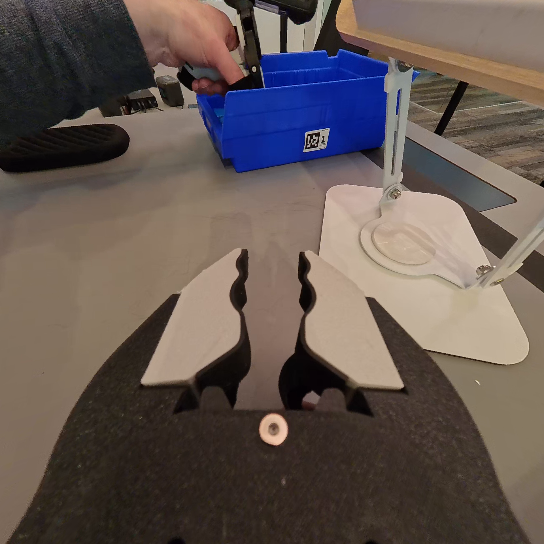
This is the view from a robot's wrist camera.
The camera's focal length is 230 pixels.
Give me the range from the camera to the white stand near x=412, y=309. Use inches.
It's about 7.8in away.
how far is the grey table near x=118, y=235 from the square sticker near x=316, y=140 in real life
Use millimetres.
They're about 306mm apart.
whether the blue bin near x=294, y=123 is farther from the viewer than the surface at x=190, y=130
no
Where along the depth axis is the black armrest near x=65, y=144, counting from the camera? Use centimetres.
About 36.8cm.
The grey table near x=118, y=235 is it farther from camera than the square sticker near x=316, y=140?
no
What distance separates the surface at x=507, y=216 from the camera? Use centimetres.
28.4cm.
